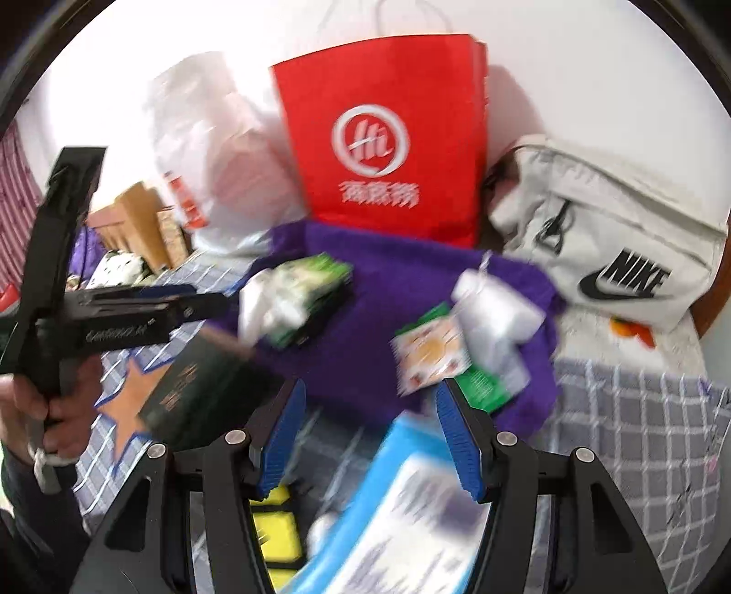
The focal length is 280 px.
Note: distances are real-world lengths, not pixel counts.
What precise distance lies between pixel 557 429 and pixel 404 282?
0.228 meters

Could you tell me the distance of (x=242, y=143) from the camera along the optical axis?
30.5 cm

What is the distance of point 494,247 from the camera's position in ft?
1.164

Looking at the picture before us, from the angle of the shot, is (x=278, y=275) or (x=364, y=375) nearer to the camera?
(x=364, y=375)

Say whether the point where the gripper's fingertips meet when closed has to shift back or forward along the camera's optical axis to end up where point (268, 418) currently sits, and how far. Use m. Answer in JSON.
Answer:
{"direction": "back", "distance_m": 0.047}

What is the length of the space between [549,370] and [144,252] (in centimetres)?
112.4

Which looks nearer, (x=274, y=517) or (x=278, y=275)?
(x=274, y=517)

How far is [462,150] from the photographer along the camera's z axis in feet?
0.768

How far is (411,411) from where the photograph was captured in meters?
0.221

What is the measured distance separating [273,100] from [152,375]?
1.521 feet

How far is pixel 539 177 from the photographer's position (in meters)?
0.230

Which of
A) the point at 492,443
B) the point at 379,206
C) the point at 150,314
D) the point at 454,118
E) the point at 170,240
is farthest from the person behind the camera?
the point at 170,240

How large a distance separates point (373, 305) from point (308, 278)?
0.248ft

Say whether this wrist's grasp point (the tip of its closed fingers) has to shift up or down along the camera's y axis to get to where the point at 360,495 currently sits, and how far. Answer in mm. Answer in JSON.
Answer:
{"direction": "down", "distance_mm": 72}

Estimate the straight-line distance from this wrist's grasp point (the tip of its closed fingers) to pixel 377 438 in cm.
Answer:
11.0

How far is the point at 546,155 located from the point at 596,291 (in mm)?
156

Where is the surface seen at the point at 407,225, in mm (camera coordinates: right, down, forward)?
(43, -103, 325)

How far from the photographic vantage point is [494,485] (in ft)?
0.199

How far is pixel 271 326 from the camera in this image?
10.76 inches

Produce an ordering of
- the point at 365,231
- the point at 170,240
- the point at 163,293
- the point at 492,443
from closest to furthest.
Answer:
the point at 492,443
the point at 163,293
the point at 365,231
the point at 170,240

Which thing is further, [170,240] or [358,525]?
[170,240]

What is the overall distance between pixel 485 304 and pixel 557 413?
0.397 feet

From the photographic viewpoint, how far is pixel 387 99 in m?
0.220

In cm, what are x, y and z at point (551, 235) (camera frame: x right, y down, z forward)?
(19.1, -8.0, 24.8)

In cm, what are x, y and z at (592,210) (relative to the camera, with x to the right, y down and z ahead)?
(22.0, -10.0, 20.4)

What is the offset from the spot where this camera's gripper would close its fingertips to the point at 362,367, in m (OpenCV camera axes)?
(-0.009, 0.016, 0.130)

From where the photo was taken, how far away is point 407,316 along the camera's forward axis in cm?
29.2
